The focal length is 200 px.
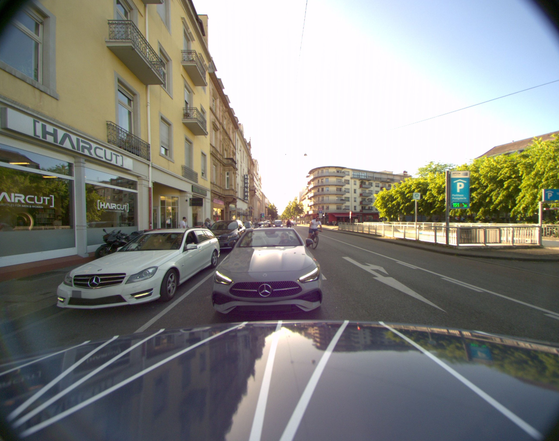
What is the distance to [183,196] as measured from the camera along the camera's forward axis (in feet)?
46.9

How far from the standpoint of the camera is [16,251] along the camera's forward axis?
17.1 feet

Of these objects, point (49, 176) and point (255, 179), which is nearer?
point (49, 176)

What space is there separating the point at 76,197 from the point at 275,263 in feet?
24.9

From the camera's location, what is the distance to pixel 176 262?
445 cm

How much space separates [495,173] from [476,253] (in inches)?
597

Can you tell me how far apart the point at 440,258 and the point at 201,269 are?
9645 mm

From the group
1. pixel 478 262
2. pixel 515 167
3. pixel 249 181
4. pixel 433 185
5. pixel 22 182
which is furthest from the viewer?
pixel 249 181

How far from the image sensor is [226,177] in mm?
23897

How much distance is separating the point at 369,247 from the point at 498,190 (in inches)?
630

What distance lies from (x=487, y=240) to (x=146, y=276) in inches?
546

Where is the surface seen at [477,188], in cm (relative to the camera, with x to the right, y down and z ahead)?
(1927, -338, 1923)

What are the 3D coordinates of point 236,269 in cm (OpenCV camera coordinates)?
(-74, 79, 333)

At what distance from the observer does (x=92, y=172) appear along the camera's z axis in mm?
7308

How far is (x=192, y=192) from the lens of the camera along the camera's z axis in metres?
15.1

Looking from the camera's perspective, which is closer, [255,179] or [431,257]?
[431,257]

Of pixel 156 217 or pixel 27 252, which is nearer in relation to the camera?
pixel 27 252

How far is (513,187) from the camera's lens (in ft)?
54.0

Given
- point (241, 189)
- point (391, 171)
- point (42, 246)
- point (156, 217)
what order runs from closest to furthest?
point (42, 246)
point (156, 217)
point (241, 189)
point (391, 171)

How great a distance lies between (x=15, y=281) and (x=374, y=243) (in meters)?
16.3

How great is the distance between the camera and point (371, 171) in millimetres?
67463

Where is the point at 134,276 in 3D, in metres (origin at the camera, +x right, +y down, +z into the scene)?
(-2.60, 0.96, 3.51)

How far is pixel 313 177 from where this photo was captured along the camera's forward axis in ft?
207
